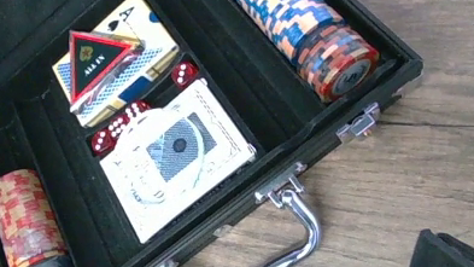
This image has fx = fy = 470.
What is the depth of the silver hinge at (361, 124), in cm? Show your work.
Real size: about 2.6 cm
Edge pixels: (341, 140), (379, 112)
Size in pixels = sqrt((379 - 341)^2 + (140 - 112)^2) = 47 px
Depth = focal length * real size / size in pixels = 470 * 2.6 / 47 = 26.0 cm
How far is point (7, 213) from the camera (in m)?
0.322
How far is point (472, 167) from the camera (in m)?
0.248
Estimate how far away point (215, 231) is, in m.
0.281
